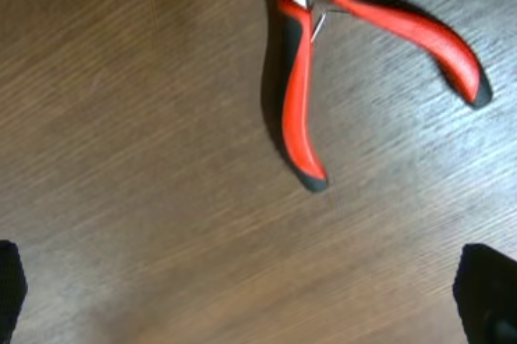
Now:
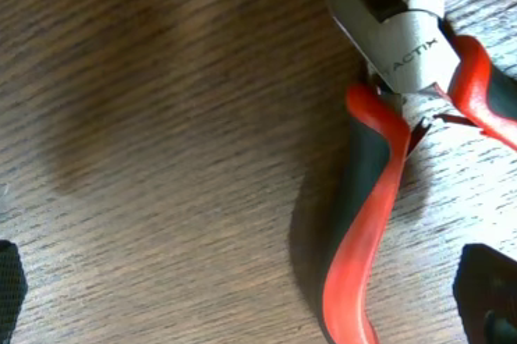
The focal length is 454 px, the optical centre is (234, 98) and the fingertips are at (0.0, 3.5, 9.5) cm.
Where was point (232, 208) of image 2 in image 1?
[226, 85]
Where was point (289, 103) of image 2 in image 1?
[250, 13]
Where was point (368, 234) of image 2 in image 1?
[300, 78]
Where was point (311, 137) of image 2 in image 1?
[265, 32]
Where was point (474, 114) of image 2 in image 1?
[339, 0]
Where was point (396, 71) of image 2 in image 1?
out of view
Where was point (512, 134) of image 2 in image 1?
[364, 12]
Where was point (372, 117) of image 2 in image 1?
[290, 9]
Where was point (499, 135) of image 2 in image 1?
[359, 13]
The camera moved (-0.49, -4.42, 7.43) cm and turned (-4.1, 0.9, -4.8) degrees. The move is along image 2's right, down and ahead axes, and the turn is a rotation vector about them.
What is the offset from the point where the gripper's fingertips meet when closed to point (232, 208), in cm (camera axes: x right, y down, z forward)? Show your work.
Match in image 1: (226, 85)
Lens distortion: small
Without the rotation = (226, 85) rotated by (4.1, -0.9, 4.8) degrees = (221, 51)
Disparity in y = 51 − 208 = -157 px
Pixels from centre = 51 − 98 = -47 px
Depth = (focal length × move down − pixels from centre × move ahead) / disparity = (454 × (-4.42) − (-47) × 7.43) / (-157) = (-2006.68 − (-349.21)) / (-157) = -1657.47 / (-157) = 10.6 cm
Right of the camera = (x − centre x) × depth / focal length = (232 − 234) × 10.6 / 454 = 0.0 cm
Down from the camera = (y − centre y) × depth / focal length = (208 − 98) × 10.6 / 454 = 2.6 cm
Offset = (right, down, depth) − fingertips = (0.0, 2.6, 10.6) − (0.0, 3.5, 9.5) = (0.0, -0.9, 1.1) cm
Between the fingers? maybe
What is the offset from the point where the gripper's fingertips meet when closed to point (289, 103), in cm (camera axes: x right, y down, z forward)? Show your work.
Match in image 1: (250, 13)
Lens distortion: small
Without the rotation = (250, 13) rotated by (4.1, -0.9, 4.8) degrees = (252, -20)
Disparity in y = -20 − 103 = -123 px
Pixels from centre = -20 − 98 = -118 px
Depth = (focal length × move down − pixels from centre × move ahead) / disparity = (454 × (-4.42) − (-118) × 7.43) / (-123) = (-2006.68 − (-876.74)) / (-123) = -1129.94 / (-123) = 9.2 cm
Right of the camera = (x − centre x) × depth / focal length = (289 − 234) × 9.2 / 454 = 1.1 cm
Down from the camera = (y − centre y) × depth / focal length = (103 − 98) × 9.2 / 454 = 0.1 cm
Offset = (right, down, depth) − fingertips = (1.1, 0.1, 9.2) − (0.0, 3.5, 9.5) = (1.1, -3.4, -0.3) cm
Between the fingers? no
